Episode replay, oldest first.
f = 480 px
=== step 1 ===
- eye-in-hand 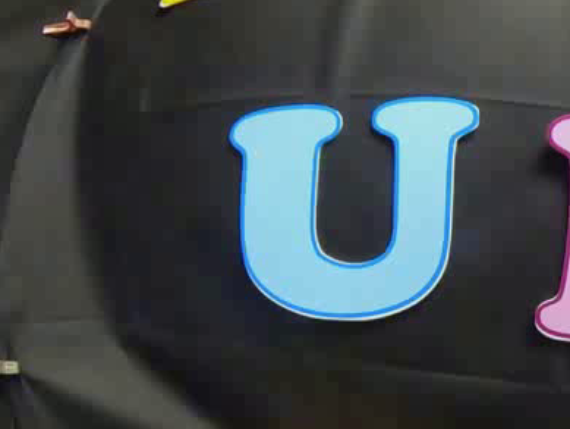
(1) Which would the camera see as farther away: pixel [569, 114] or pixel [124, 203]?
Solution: pixel [124, 203]
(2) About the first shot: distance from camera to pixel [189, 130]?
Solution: 72.5 centimeters
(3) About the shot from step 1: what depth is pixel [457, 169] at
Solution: 52.4 centimeters
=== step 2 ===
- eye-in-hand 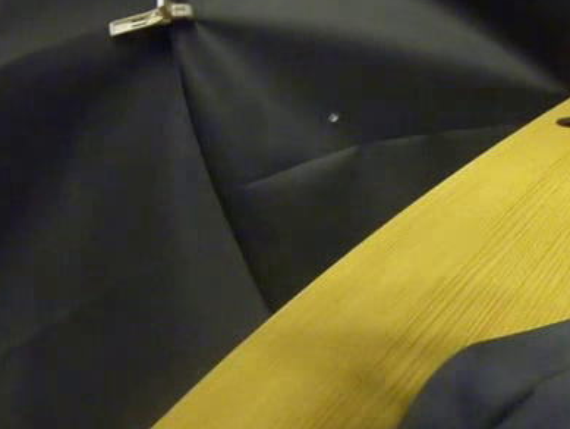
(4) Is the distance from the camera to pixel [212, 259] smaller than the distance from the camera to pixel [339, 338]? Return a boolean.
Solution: false
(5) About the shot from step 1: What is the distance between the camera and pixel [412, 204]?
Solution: 54.4 centimeters
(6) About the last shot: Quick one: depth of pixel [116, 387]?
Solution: 51.6 centimeters
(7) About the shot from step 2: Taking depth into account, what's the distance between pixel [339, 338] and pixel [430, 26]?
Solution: 45.1 centimeters
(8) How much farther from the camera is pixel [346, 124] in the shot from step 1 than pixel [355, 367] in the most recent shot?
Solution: 39.6 centimeters
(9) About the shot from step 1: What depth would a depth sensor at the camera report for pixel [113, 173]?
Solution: 80.5 centimeters
